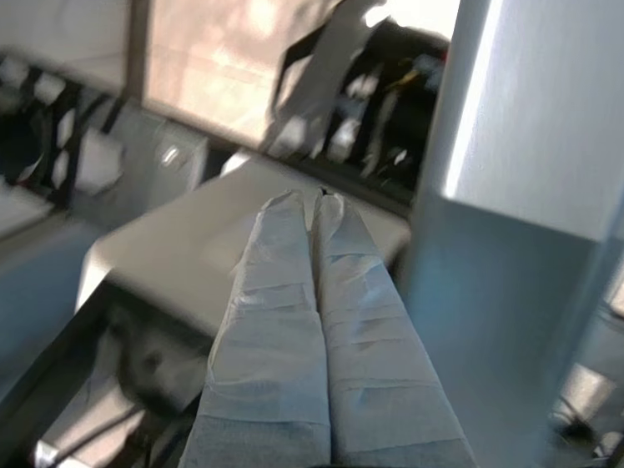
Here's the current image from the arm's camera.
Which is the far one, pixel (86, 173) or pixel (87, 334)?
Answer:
pixel (86, 173)
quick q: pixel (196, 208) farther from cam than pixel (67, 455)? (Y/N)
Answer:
Y
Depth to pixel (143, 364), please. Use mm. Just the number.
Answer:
252
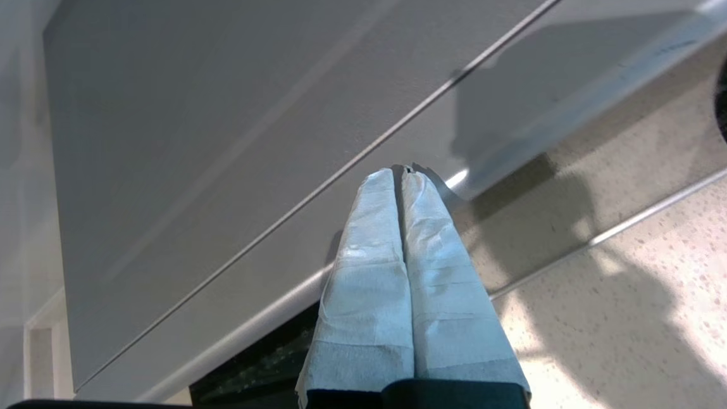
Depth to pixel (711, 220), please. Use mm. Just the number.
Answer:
302
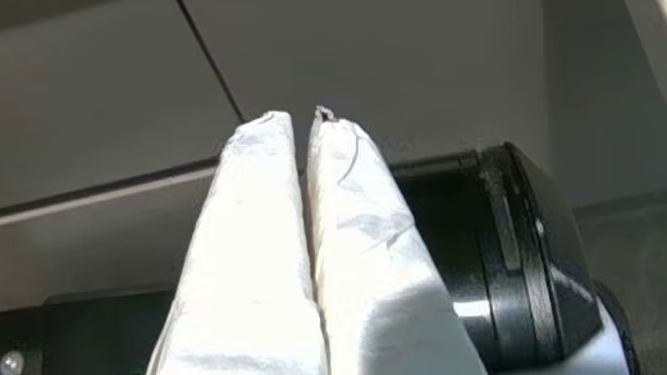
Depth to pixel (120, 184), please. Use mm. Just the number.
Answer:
784
